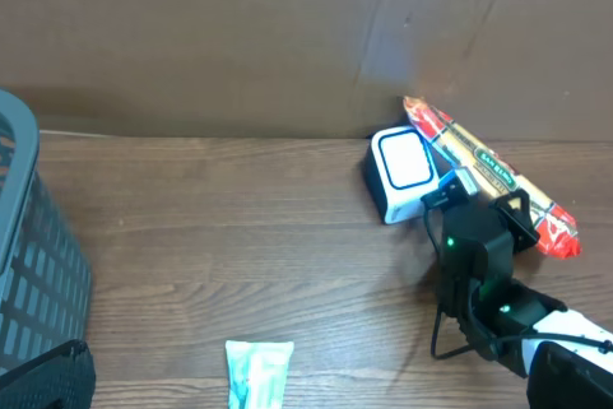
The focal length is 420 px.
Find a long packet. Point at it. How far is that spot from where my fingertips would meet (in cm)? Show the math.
Where the fingertips would meet: at (303, 364), depth ~ 9.5 cm
Long packet: at (450, 139), depth ~ 59.5 cm
Forward = object depth - fingertip depth = 59.5 - 9.5 = 50.0 cm
Right of the fingertips ~ 20.6 cm
Down from the fingertips ~ -14.7 cm
Straight-line distance = sqrt(forward**2 + right**2 + down**2) = sqrt(50.0**2 + 20.6**2 + (-14.7)**2) = 56.0 cm
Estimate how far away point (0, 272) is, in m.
0.294
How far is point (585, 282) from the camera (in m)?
0.628
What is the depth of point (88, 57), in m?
0.557
